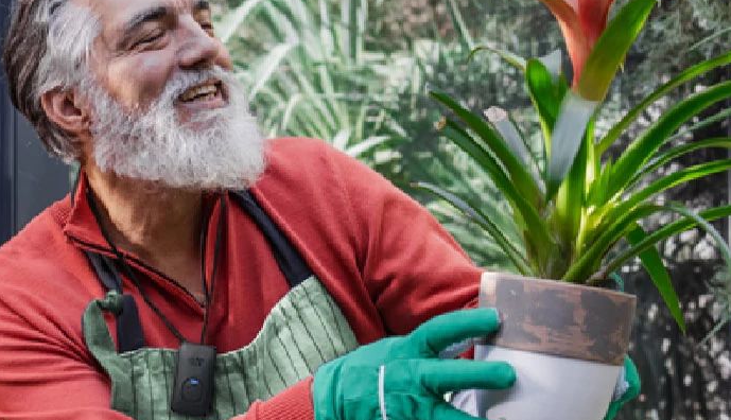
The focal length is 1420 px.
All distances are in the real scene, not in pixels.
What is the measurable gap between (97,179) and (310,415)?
2.28 ft

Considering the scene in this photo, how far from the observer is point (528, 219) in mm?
1475

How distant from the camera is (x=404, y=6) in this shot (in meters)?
2.70

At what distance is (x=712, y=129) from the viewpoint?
284 centimetres

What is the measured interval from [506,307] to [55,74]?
0.87 m

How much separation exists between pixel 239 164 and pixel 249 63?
0.81 metres

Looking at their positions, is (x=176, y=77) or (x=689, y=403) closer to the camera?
(x=176, y=77)

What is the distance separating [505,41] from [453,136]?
122 centimetres

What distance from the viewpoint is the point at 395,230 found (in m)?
1.94

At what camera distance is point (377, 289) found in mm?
1953

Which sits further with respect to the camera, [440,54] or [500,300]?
[440,54]

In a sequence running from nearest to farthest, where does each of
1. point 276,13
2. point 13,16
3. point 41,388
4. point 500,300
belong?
point 500,300 < point 41,388 < point 13,16 < point 276,13

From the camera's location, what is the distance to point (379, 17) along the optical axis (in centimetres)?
269

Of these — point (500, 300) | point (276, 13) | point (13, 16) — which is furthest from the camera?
point (276, 13)

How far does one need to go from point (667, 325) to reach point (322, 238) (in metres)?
1.05

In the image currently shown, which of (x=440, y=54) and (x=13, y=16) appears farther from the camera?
(x=440, y=54)

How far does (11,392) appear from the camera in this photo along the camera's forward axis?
172 centimetres

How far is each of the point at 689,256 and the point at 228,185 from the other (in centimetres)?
120

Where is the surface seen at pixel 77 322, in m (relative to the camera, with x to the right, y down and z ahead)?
(-0.36, 0.14, 1.80)

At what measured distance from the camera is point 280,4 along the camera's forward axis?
8.73ft

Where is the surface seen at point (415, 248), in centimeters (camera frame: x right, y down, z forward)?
(7, 5, 192)

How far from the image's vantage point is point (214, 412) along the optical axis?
6.07ft

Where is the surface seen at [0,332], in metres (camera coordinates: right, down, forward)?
(-0.45, 0.15, 1.76)
